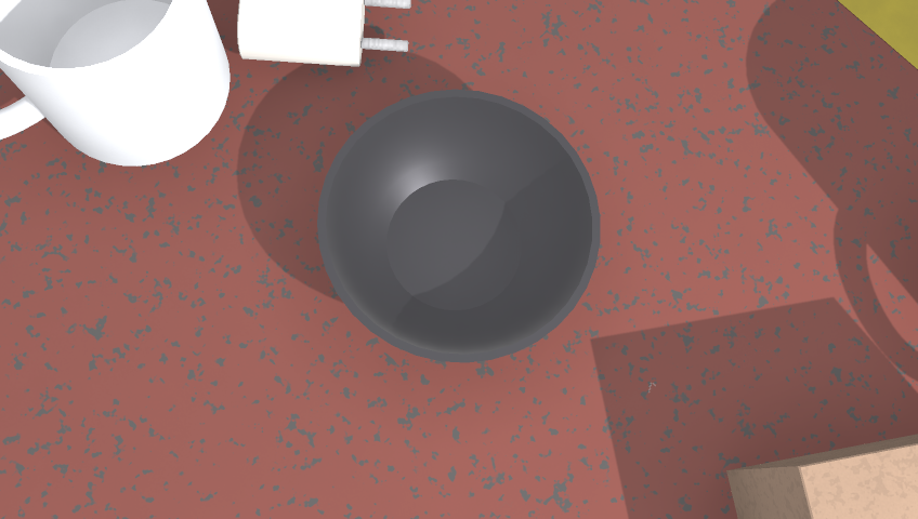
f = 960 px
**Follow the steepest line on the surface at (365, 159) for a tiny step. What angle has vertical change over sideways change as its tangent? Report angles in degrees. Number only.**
65

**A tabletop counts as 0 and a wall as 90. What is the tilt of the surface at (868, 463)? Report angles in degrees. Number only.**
0

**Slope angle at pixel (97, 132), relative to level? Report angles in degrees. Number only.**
90

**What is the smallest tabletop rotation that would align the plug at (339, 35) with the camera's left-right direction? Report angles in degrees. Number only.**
2

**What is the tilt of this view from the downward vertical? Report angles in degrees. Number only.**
14

